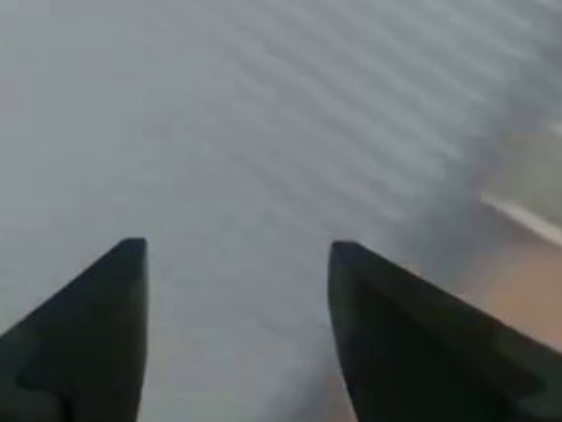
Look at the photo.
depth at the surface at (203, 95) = 163mm
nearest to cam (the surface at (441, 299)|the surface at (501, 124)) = the surface at (441, 299)
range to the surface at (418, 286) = 93mm
